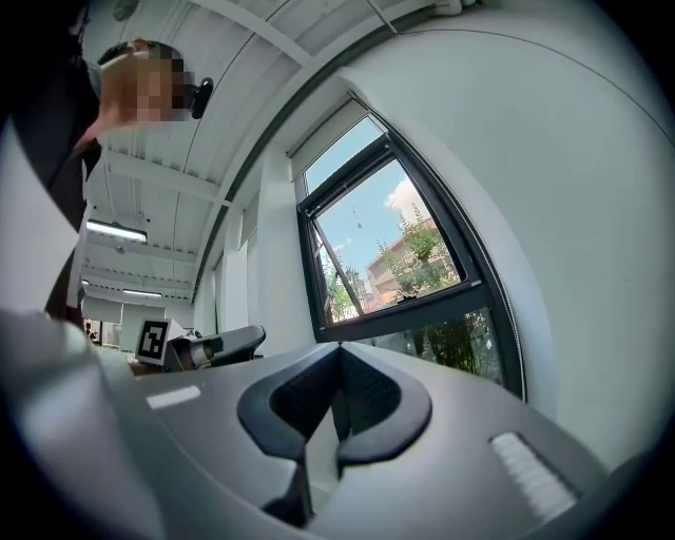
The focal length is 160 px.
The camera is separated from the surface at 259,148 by 1.253 m.
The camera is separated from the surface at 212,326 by 2.161 m.
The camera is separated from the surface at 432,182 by 0.492 m.
